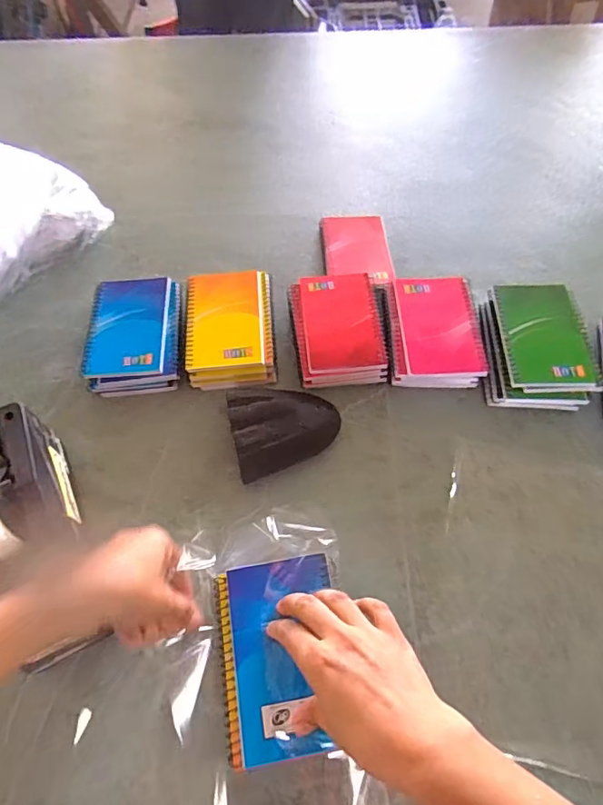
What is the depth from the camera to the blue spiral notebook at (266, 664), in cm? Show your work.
Edges: (270, 561), (290, 760)
Actual size across the view: about 14.6 cm
Apparent size = sqrt((290 - 270)^2 + (760 - 561)^2) = 200 px
Focal length: about 510 px
Depth = focal length * actual size / apparent size = 510 * 14.6 / 200 = 37.2 cm
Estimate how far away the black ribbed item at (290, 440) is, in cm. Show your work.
Edges: (228, 422), (341, 422)
Actual size across the view: about 11.2 cm
Apparent size = 341 - 228 = 113 px
Depth = focal length * actual size / apparent size = 510 * 11.2 / 113 = 50.5 cm
